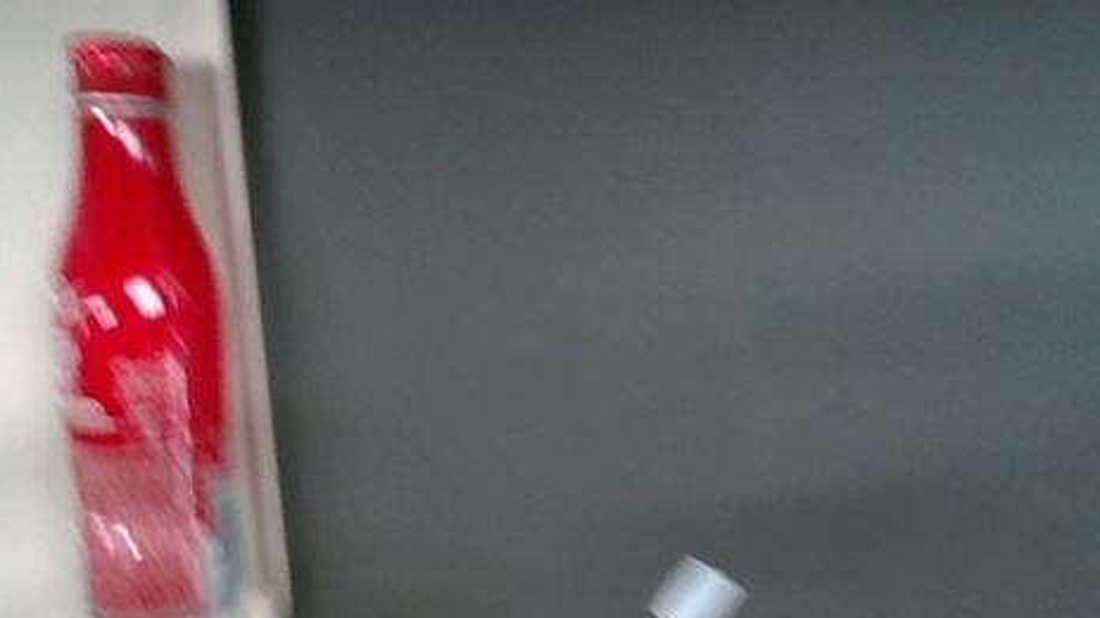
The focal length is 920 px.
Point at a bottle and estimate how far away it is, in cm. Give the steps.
Position in the image: (134, 284)
Opposite edges: (57, 337), (218, 323)
Size in the image = √((218 - 57)² + (337 - 323)²) = 162 px
Actual size ≈ 4.8 cm
Distance = focal length · actual size / size in the image = 920 · 4.8 / 162 = 27.3 cm
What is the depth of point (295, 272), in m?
0.33
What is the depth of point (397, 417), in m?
0.34
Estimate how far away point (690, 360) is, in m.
0.34
